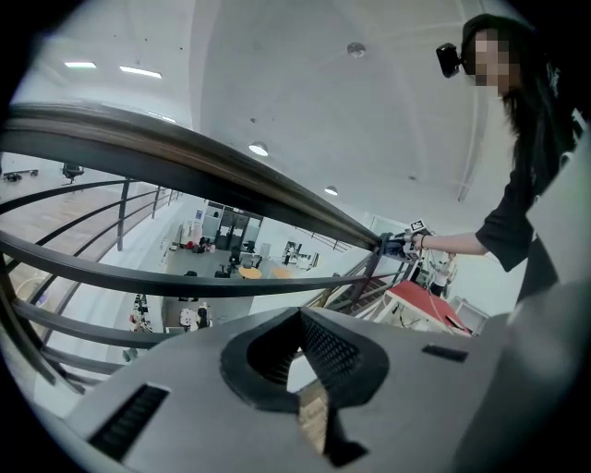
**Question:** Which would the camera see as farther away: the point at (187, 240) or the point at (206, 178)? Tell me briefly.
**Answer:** The point at (187, 240) lies farther out.

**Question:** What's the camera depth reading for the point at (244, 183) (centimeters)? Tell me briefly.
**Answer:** Looks like 21 cm.

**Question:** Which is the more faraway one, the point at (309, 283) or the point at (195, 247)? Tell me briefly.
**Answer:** The point at (195, 247) is further.

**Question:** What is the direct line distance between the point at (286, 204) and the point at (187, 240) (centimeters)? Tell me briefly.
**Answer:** Roughly 855 cm.

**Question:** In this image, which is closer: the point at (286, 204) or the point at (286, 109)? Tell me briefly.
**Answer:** The nearer one is the point at (286, 204).

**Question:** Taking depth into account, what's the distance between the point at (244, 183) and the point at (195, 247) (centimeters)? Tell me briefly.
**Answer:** Approximately 852 cm.

